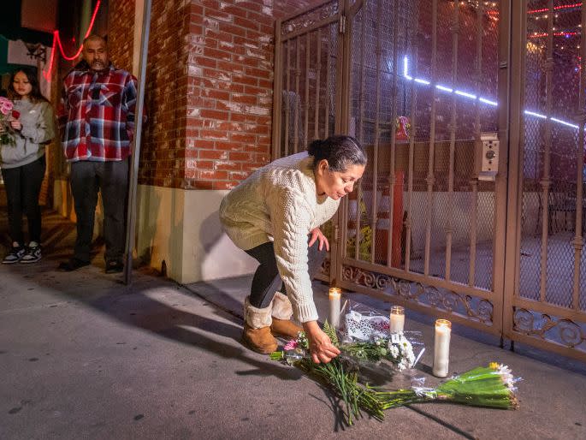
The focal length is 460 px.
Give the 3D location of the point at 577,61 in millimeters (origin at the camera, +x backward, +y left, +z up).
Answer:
(-2486, -1519, 846)

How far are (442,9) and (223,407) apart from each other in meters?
6.95

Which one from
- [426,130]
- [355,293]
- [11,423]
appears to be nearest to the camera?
[11,423]

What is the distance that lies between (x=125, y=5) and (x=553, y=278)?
17.9 ft

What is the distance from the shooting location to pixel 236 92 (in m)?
4.11

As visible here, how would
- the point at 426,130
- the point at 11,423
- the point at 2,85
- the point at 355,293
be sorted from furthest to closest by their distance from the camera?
the point at 2,85 → the point at 426,130 → the point at 355,293 → the point at 11,423

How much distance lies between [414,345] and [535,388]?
607mm

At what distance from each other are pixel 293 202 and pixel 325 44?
2.94m

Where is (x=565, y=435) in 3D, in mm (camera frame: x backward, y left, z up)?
(-1691, -990, -781)

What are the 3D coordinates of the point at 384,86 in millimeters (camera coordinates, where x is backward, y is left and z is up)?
(-5913, -1166, 1707)

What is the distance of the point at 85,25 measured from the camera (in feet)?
23.8

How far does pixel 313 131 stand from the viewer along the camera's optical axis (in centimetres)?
434

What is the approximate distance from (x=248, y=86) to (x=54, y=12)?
5795mm

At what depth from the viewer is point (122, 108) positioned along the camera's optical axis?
414 cm

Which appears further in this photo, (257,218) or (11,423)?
(257,218)

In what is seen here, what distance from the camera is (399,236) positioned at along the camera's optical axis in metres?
4.39

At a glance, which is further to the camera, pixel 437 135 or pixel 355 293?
pixel 437 135

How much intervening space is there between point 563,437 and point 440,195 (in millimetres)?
4401

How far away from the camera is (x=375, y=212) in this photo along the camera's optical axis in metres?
3.41

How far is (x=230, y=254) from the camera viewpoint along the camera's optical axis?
410 cm

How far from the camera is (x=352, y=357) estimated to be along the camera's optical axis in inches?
85.1

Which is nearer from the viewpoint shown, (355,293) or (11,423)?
(11,423)

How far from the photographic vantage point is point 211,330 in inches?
109
